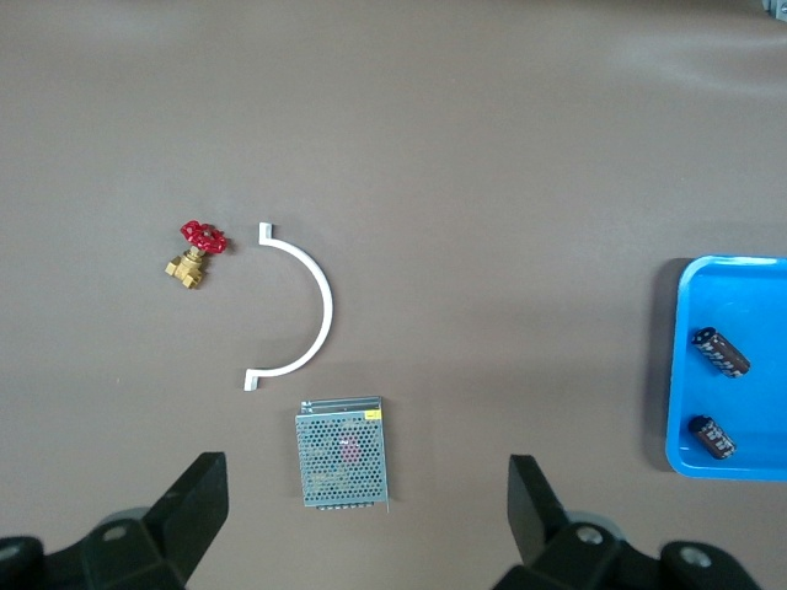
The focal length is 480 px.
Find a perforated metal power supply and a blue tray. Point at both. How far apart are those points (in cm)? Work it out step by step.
Perforated metal power supply: pixel (340, 430), depth ≈ 54.6 cm
Blue tray: pixel (731, 294), depth ≈ 57.5 cm
Difference across the image ≈ 49.7 cm
Depth difference = 57.5 − 54.6 = 2.9 cm
Straight-line distance = √(difference across the image² + depth difference²) = √(49.7² + 2.9²) = 49.8 cm
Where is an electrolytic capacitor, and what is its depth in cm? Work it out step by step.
Pixel: (715, 347)
Edge pixels: (699, 331), (743, 374)
Span in pixels = √((743 − 699)² + (374 − 331)²) = 62 px
Real span ≈ 7.0 cm
Distance = focal length × real span / span in pixels = 480 × 7.0 / 62 = 54.2 cm
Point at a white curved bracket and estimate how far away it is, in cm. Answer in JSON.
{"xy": [266, 228], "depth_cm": 54.7}
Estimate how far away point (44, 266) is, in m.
0.569
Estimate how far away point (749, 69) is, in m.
0.562
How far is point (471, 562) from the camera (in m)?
0.597
